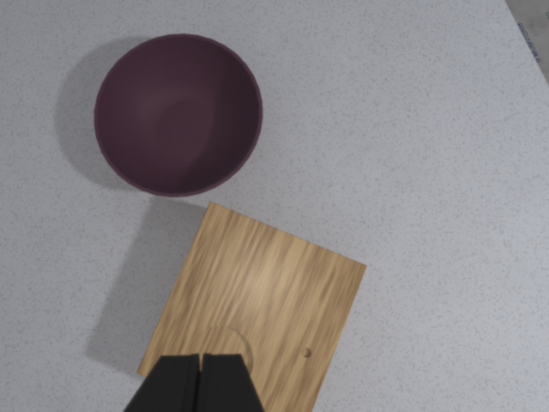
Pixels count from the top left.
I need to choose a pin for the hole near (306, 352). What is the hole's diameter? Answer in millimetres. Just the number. 7
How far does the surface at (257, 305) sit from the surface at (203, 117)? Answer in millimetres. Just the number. 180
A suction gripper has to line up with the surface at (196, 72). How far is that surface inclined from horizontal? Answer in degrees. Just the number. 48
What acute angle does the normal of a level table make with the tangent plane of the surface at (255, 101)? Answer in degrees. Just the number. 23
